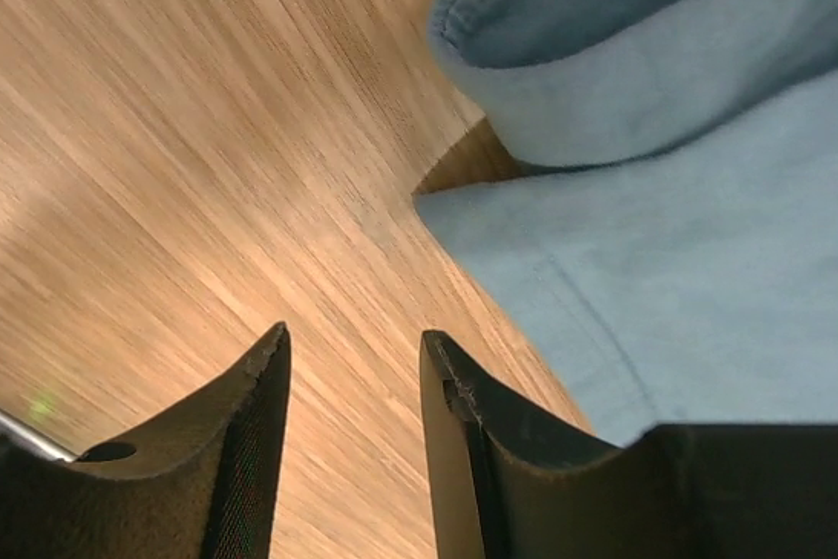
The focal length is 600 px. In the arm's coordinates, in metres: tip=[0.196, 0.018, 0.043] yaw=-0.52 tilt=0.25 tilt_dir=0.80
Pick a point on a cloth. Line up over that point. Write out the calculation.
Cloth: at (665, 43)
Going straight down, the gripper lands at: (351, 259)
Offset right in the picture ≈ 0.059 m
Offset up in the picture ≈ 0.071 m
Picture right, in the arm's axes = (cos(yaw), sin(yaw)) = (cos(-0.52), sin(-0.52)) = (0.868, -0.497)
Picture up, in the arm's axes = (-sin(yaw), cos(yaw)) = (0.497, 0.868)
Move = offset right * picture right + offset up * picture up = 0.059 * (0.868, -0.497) + 0.071 * (0.497, 0.868) = (0.086, 0.032) m
Goal = tip + move = (0.196, 0.018) + (0.086, 0.032) = (0.282, 0.050) m
Distance to move = sqrt(0.086^2 + 0.032^2) = 0.092 m
Lined up before the move (within 0.02 m)? 0.092 >= 0.02, so no
